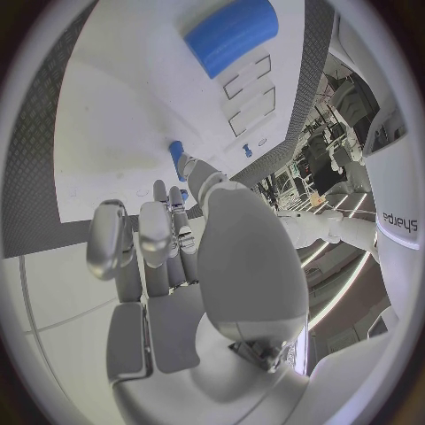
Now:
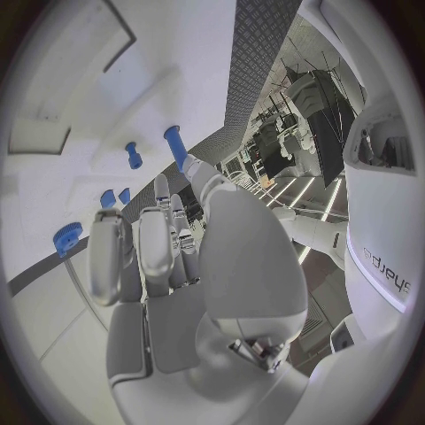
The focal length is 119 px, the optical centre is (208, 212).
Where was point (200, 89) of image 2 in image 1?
[279, 120]
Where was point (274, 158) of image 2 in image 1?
[324, 172]
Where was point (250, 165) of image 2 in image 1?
[299, 180]
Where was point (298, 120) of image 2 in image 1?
[346, 130]
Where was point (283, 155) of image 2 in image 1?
[334, 169]
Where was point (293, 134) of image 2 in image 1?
[342, 145]
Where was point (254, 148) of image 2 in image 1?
[303, 162]
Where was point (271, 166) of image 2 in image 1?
[321, 182]
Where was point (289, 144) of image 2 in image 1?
[339, 157]
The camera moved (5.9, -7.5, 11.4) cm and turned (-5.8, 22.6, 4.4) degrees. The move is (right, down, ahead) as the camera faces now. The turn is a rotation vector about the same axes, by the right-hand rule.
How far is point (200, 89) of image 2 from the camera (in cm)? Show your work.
Match in image 1: (279, 120)
Lens distortion: too large to triangulate
Depth by eye ≈ 10.0 cm
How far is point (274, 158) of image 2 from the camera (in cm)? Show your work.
Match in image 1: (324, 172)
Lens distortion: too large to triangulate
Depth by eye ≈ 221.1 cm
